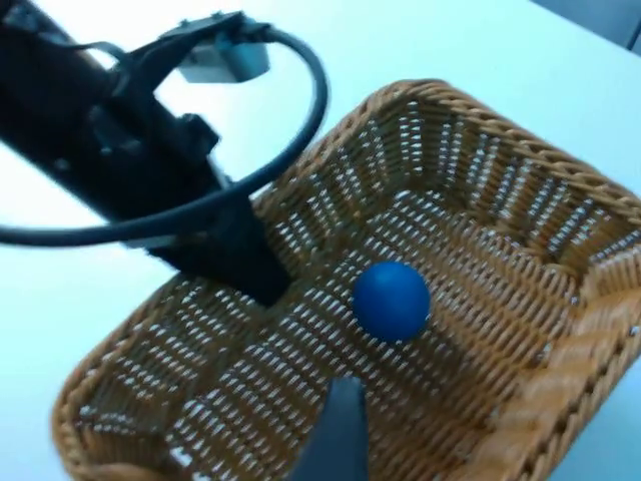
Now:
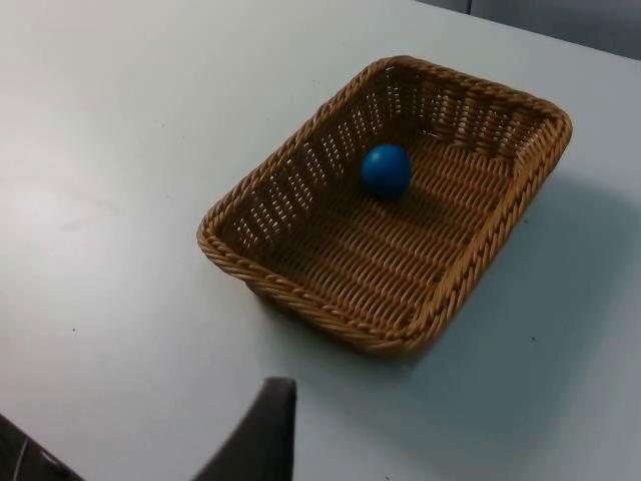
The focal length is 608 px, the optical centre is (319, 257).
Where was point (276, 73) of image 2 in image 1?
hidden
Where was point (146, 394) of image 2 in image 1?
out of view
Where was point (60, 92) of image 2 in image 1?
hidden
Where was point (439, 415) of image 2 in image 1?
out of view
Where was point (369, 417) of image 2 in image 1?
out of view
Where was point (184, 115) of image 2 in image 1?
hidden
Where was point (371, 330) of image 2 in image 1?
out of view
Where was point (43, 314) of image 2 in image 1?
out of view
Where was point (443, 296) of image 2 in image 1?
out of view
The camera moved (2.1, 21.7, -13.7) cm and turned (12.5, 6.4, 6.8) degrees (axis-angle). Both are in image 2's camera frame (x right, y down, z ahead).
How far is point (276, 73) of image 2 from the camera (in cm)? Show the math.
Match in image 1: hidden, so can't triangulate
Depth ≈ 69.7 cm
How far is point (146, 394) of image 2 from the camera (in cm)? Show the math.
Match in image 1: out of view, so can't triangulate
Depth ≈ 43.6 cm
